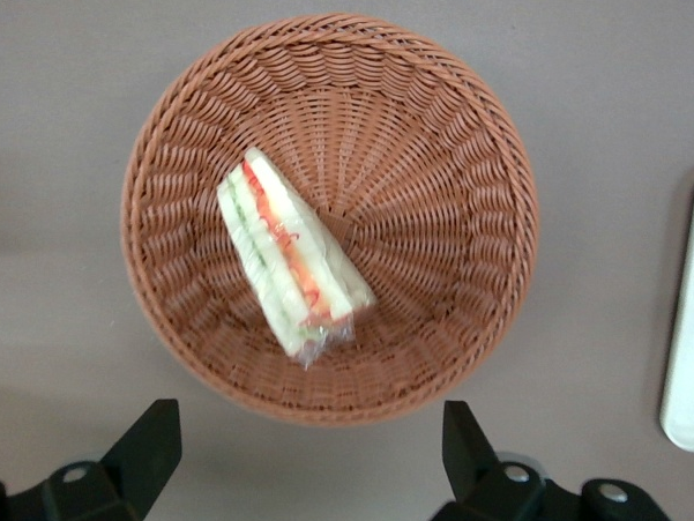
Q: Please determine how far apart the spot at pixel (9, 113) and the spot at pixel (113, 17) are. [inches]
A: About 4.4 in.
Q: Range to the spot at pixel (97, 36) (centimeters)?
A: About 33.2 cm from the camera.
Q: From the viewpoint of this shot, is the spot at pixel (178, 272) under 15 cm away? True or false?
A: false
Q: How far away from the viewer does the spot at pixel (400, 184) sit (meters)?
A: That's 0.343 m.
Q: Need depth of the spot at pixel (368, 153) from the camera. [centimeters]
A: That's 33.7 cm.
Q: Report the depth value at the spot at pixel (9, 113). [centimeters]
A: Its depth is about 34.6 cm.
